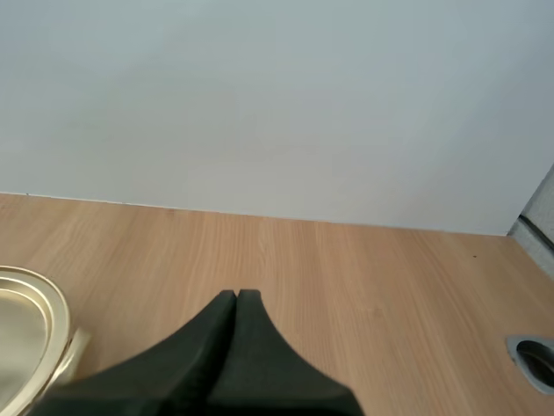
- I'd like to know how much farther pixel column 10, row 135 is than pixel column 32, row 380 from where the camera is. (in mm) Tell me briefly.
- Around 215 millimetres deeper.
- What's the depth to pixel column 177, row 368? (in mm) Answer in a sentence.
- That's 61 millimetres.
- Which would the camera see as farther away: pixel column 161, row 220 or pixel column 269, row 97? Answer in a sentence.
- It's pixel column 161, row 220.
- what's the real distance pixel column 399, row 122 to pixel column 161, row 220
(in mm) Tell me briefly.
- Estimated: 353 millimetres.
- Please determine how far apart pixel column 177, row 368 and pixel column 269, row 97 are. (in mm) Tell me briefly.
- 393 millimetres or so.
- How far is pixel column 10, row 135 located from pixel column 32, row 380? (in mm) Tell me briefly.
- approx 351 millimetres
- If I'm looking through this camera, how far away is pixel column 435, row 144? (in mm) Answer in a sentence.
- It's roughly 459 millimetres from the lens.
